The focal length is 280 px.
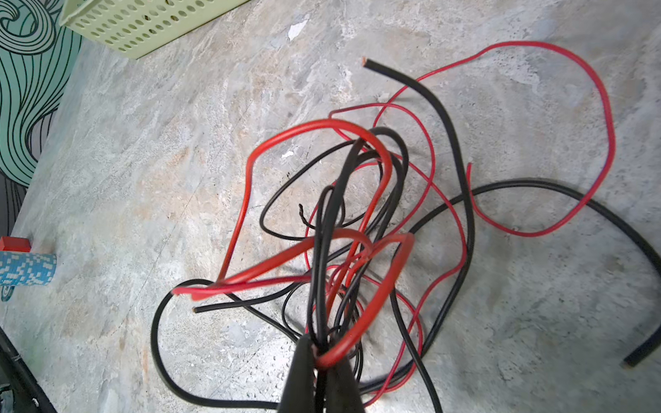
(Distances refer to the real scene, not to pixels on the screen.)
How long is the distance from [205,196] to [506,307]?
236 mm

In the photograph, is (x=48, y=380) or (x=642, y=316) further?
(x=48, y=380)

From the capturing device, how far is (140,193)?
0.308 meters

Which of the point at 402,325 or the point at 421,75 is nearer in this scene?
the point at 402,325

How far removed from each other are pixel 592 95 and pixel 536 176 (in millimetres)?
44

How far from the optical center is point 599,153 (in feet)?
0.432

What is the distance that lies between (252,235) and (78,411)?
26.3 centimetres

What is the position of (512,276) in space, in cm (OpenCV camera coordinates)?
(8.7, 3.1, 13.8)

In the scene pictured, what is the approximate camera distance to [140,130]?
0.338 m

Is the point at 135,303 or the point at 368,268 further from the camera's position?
the point at 135,303

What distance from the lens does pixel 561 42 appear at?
147 millimetres

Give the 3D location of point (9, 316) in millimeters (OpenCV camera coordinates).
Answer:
(-479, 153, 405)

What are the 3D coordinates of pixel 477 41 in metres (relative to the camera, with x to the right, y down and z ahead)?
(0.088, -0.094, 0.167)

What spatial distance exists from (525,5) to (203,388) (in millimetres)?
317

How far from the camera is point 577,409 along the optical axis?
0.120m

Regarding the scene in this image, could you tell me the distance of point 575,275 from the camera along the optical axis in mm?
128

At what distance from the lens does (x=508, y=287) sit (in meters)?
0.138

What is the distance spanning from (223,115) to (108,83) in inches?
12.02

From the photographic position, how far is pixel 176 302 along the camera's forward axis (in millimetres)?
243

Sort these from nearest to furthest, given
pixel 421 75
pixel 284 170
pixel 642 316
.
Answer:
pixel 642 316 → pixel 421 75 → pixel 284 170

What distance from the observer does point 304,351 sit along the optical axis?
87mm

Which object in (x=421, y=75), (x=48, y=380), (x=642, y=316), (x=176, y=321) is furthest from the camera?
(x=48, y=380)

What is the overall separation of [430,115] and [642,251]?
0.109 metres
